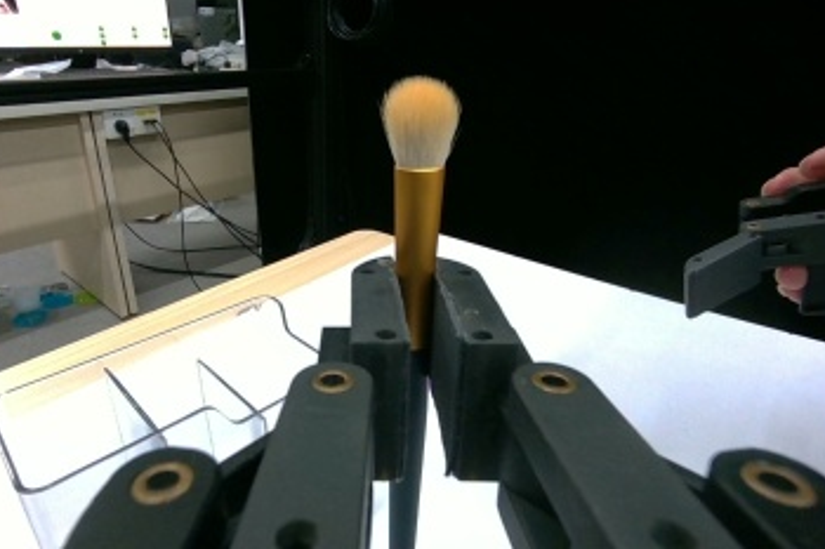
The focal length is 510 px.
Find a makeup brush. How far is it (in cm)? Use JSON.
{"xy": [420, 109], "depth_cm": 8.7}
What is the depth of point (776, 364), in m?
0.391
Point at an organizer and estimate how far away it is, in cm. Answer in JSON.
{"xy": [187, 389], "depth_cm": 24.9}
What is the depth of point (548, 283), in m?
0.505
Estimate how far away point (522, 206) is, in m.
1.179
